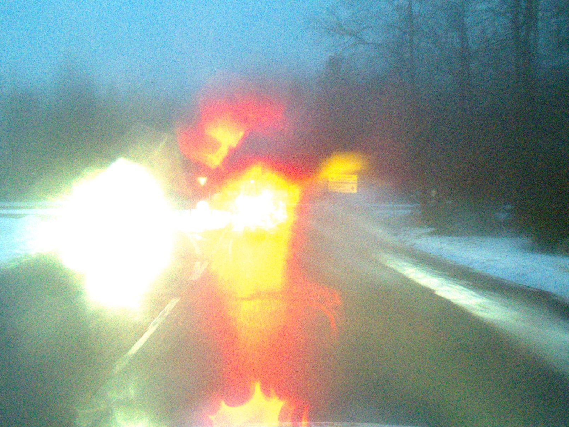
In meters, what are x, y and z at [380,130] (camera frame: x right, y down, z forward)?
(7.22, -5.96, 43.11)

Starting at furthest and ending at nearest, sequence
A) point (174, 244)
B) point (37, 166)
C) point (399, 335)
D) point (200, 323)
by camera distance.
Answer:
point (174, 244), point (37, 166), point (200, 323), point (399, 335)

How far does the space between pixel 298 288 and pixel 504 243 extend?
12.6 metres

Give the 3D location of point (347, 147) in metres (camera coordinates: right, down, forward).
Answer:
(4.77, -4.76, 43.59)

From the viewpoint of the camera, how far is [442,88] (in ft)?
96.0

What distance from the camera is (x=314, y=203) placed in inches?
1735

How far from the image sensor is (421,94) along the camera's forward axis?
3327cm

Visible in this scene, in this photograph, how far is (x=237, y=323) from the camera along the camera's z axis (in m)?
7.32

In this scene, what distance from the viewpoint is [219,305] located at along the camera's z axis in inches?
345

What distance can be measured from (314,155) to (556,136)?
24.4m

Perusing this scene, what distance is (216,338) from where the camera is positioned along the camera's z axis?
259 inches

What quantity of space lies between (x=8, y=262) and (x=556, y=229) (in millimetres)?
16276

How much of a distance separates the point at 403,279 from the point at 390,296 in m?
2.29

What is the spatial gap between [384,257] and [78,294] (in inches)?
345

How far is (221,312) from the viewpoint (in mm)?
8037

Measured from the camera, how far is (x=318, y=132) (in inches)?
1717

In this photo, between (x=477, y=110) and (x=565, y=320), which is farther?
(x=477, y=110)

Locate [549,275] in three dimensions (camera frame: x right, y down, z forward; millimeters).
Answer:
(6623, 1488, 14365)

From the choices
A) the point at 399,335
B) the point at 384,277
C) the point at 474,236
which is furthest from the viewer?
the point at 474,236

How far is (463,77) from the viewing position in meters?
23.8

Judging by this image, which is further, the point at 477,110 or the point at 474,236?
the point at 474,236

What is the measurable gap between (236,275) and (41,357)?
671cm

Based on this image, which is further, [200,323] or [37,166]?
[37,166]
